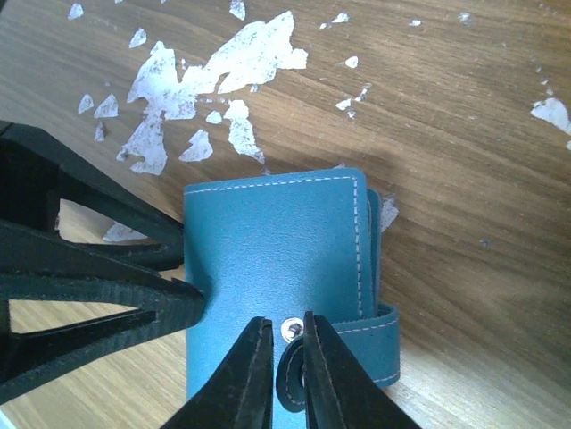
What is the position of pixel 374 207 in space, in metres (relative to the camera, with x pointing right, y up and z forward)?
(0.031, 0.003, 0.123)

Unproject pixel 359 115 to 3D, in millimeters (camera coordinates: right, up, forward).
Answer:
(27, 37, 130)

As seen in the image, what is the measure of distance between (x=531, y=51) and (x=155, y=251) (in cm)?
15.5

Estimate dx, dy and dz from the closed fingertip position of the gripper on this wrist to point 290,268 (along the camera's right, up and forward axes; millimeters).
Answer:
(1, 16, 19)

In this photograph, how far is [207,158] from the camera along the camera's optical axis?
15.6 centimetres

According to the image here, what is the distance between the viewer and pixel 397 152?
4.90 inches

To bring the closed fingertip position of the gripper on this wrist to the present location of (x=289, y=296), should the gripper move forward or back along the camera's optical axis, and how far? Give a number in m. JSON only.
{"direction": "forward", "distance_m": 0.019}

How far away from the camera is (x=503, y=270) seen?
112mm

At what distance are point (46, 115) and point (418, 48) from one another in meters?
0.200

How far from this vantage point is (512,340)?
0.363 feet

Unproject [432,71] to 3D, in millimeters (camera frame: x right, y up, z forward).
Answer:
(50, 50, 120)

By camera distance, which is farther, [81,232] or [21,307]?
[21,307]

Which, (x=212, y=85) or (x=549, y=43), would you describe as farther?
(x=212, y=85)

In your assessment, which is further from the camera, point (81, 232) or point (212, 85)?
point (81, 232)

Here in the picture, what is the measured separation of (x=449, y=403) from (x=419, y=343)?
0.071ft

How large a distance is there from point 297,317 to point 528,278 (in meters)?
0.074

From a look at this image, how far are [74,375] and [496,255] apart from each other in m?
0.214

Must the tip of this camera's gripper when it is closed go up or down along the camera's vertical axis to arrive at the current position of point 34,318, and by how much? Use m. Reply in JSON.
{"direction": "down", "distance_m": 0.028}

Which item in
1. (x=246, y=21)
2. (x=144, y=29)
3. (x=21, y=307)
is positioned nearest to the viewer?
(x=246, y=21)

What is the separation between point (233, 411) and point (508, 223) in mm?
102

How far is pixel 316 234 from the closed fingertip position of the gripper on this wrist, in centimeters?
3.3

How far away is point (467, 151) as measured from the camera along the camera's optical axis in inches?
4.56

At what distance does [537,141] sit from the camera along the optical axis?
0.108m

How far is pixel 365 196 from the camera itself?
4.35 inches

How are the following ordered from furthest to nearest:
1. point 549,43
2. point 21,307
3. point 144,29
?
point 21,307 > point 144,29 > point 549,43

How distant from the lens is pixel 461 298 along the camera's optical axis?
0.116 m

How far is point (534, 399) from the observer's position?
0.356 feet
